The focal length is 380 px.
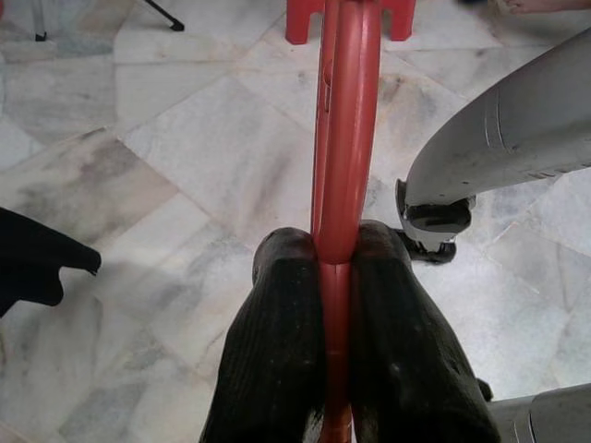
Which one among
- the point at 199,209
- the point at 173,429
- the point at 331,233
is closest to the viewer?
the point at 331,233

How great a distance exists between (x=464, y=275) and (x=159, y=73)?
942 mm

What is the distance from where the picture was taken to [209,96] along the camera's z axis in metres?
1.001

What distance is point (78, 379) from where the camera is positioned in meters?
0.813

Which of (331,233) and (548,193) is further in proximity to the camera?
(548,193)

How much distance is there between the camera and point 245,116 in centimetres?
97.6

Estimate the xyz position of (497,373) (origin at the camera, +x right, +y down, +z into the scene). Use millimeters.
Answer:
(400, 307, 757)

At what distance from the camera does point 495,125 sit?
0.330 meters

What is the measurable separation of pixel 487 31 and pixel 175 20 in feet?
2.810

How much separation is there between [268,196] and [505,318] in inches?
23.03

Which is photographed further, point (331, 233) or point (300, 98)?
point (300, 98)

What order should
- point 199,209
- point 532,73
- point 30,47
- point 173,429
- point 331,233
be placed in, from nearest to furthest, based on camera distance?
point 331,233 < point 532,73 < point 173,429 < point 199,209 < point 30,47

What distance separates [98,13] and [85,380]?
1.026 m

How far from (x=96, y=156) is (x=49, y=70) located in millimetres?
334

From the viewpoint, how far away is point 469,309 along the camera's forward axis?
2.625ft

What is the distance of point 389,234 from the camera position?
0.080 metres

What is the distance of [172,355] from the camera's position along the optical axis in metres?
0.810

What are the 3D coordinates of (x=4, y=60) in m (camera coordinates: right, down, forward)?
(-0.856, -0.469, 1.086)

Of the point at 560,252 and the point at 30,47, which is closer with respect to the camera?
the point at 560,252

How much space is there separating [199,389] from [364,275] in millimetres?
824

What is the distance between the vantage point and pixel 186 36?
1066 mm

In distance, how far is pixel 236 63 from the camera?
102.7 cm

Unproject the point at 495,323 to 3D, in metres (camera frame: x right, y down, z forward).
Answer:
(0.412, 0.214, 0.787)
